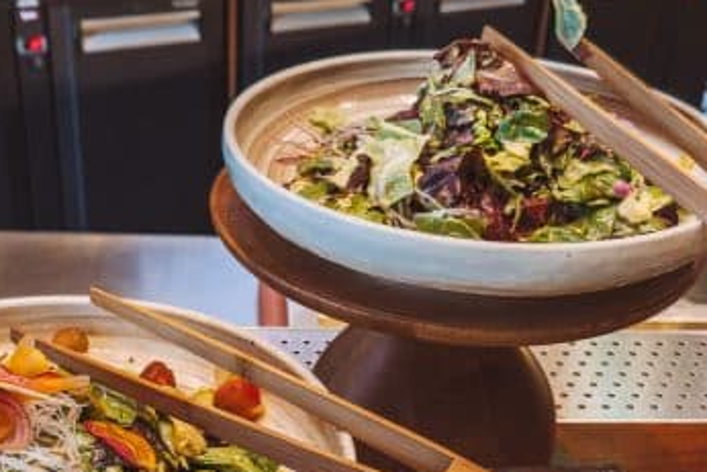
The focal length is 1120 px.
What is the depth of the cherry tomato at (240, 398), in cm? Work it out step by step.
Opposite edges: (213, 392), (262, 410)
True size ≈ 4.6 cm
Size in pixels = √((262 − 213)² + (410 − 392)²) = 52 px
Distance from the camera = focal length × true size ÷ size in pixels = 1120 × 4.6 ÷ 52 = 99.1 cm
